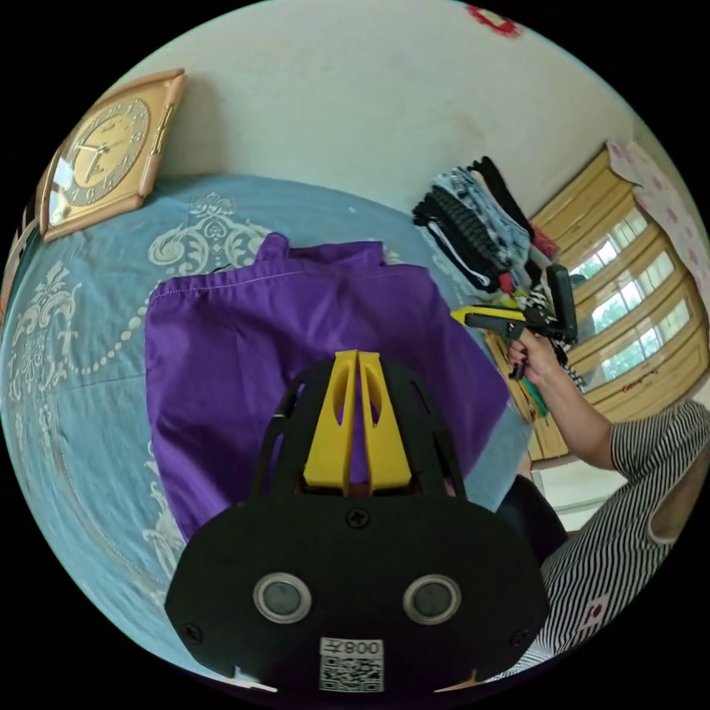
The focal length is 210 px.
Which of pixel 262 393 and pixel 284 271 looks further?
pixel 284 271

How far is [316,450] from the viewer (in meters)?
0.070

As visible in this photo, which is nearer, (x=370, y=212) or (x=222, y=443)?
(x=222, y=443)

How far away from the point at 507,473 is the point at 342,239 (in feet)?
2.306

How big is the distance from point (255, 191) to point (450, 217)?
667 mm

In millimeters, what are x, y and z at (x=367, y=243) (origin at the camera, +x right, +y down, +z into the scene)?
(25, -280, 453)

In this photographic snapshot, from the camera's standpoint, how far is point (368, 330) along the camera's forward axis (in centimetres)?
33.3

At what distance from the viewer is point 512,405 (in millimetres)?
517

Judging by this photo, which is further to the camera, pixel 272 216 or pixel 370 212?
pixel 370 212

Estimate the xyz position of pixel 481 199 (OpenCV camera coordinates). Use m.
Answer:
(0.435, -0.567, 0.521)

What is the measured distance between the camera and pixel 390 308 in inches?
15.83

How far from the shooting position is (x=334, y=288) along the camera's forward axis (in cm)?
33.4

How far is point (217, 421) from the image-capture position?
0.624ft

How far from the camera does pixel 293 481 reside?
61mm

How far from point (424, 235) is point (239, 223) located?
0.718m

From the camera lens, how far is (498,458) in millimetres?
392

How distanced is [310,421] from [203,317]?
251 millimetres

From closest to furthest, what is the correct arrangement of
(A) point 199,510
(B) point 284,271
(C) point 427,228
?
1. (A) point 199,510
2. (B) point 284,271
3. (C) point 427,228

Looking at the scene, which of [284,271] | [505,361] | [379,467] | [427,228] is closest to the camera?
[379,467]

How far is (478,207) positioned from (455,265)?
0.797ft

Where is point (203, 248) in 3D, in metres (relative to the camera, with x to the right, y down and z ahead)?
(-0.270, -0.198, 0.274)

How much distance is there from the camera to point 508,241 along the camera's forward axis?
528mm

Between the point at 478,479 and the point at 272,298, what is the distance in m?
0.501
